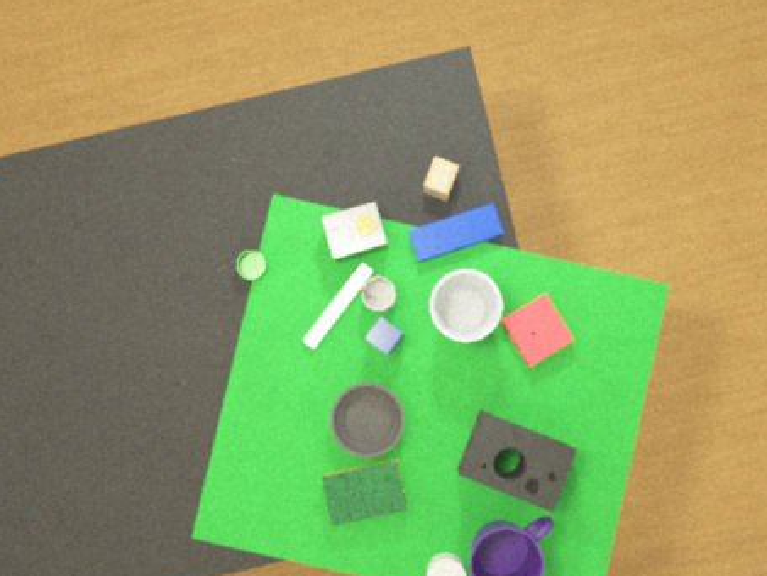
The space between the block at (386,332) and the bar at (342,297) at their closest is 0.044 metres.
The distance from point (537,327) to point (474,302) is 0.081 metres.
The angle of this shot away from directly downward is 6°.
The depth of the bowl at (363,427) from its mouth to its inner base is 0.020 metres.
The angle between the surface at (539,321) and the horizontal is 0°.
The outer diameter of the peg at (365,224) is 0.025 metres.
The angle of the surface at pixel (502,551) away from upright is 90°.
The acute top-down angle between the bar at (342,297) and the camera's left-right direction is 52°.
